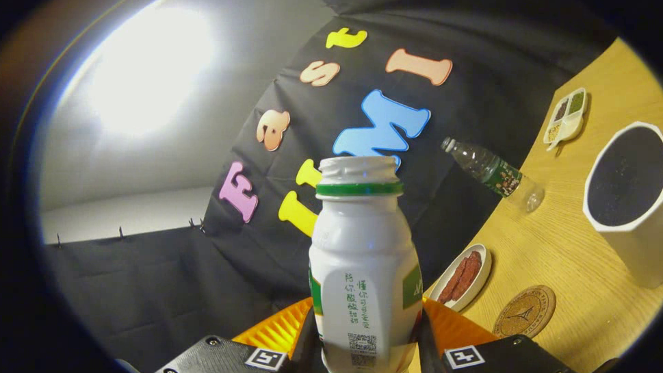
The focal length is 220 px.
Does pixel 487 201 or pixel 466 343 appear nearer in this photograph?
pixel 466 343

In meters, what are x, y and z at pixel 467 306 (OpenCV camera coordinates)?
(0.197, 0.205, 0.242)

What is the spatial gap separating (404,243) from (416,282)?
23 mm

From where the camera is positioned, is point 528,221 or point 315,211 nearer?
point 528,221

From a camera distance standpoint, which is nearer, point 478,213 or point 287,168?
point 478,213

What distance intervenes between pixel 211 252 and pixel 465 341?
4.389ft

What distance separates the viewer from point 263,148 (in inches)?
45.02

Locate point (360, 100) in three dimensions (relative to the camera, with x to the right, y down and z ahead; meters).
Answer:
(0.105, -0.416, 0.872)

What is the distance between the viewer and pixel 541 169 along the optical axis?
12.39 inches

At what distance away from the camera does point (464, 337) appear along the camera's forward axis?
0.062 meters

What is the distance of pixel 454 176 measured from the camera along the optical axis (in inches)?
25.87

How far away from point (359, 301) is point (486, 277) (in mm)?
293

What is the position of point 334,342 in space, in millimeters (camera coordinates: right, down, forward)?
(-2, 85, 83)

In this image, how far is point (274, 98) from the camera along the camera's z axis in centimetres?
115.3

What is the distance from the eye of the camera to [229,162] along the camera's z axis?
50.98 inches

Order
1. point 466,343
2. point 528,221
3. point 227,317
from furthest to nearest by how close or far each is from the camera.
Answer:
point 227,317 > point 528,221 > point 466,343

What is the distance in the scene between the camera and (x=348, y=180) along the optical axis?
0.282 ft

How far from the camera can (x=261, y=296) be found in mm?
944

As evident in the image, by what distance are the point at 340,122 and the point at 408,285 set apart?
90.3cm

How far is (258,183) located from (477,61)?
1.186 metres

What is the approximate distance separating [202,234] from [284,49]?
4.626 ft

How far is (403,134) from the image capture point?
772 mm

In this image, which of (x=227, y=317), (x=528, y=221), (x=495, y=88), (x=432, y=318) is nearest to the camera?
(x=432, y=318)
